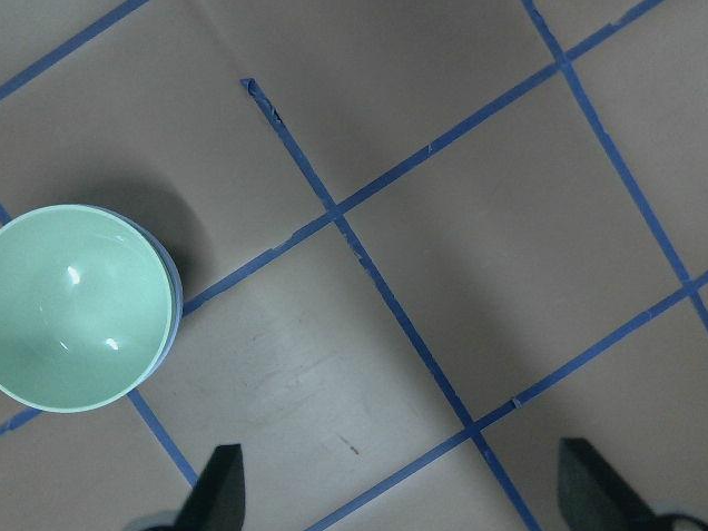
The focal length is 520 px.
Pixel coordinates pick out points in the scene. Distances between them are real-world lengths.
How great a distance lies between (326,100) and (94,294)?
260 mm

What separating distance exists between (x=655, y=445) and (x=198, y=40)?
55.9cm

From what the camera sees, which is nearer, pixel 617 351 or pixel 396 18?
pixel 396 18

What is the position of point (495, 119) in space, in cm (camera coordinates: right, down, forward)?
(12.6, -12.9, 45.7)

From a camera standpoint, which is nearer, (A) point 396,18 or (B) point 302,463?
(A) point 396,18

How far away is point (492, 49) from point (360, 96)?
0.404 ft

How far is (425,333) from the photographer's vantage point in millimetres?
472

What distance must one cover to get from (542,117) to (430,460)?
1.083 feet

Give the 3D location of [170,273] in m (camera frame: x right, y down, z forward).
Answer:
(-0.140, 0.006, 0.396)

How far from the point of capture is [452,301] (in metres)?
0.471

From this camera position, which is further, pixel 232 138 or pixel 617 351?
pixel 617 351

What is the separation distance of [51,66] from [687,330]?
615mm

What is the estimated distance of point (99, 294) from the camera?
0.444 m

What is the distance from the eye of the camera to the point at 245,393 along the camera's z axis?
0.469 m

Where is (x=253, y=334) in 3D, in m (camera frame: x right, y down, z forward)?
(-0.091, 0.062, 0.464)

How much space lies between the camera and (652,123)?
1.515 ft

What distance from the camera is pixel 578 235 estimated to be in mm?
471

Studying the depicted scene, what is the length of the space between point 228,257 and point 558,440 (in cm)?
35.1

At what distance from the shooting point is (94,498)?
47.1 centimetres

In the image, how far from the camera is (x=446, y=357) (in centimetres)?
47.5

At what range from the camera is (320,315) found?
0.466 metres
